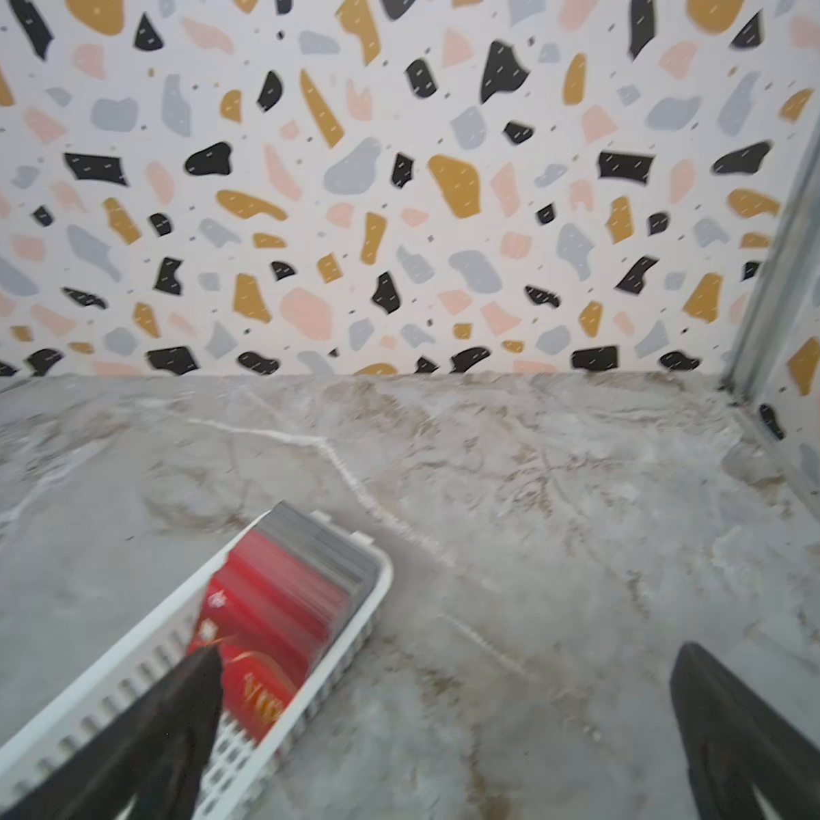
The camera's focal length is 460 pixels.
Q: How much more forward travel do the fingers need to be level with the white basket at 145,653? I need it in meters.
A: approximately 0.103 m
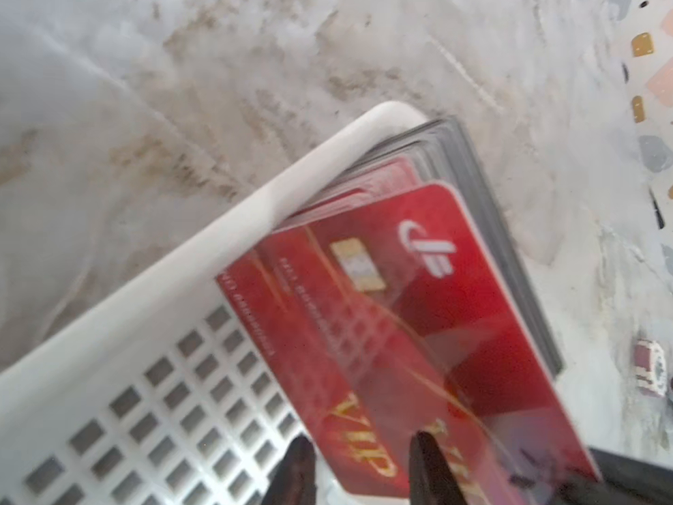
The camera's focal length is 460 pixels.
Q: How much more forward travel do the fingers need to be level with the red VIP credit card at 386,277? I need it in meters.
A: approximately 0.011 m
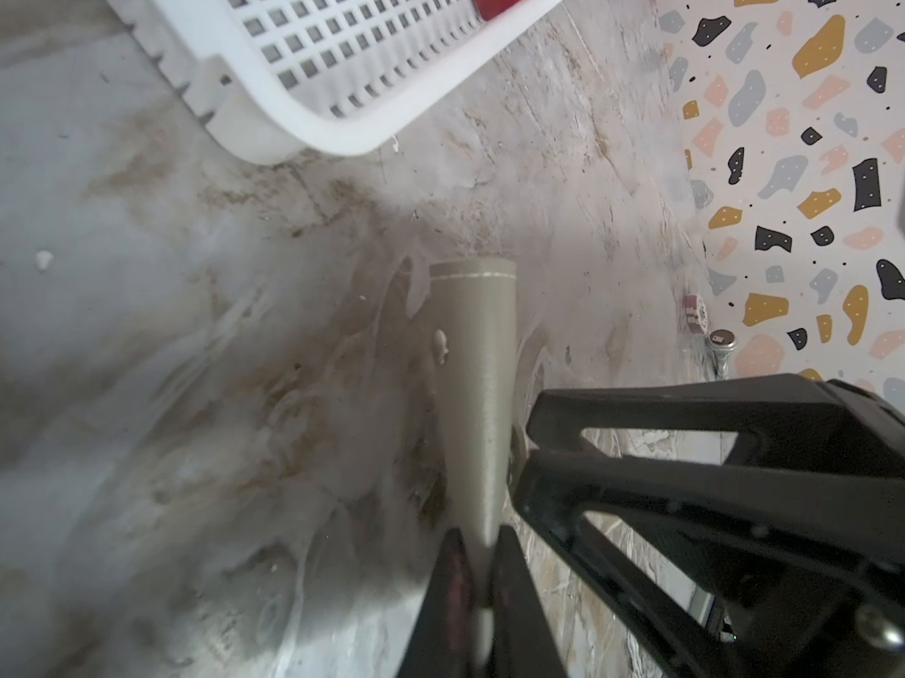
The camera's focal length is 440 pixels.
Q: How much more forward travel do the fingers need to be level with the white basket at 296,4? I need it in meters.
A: approximately 0.099 m
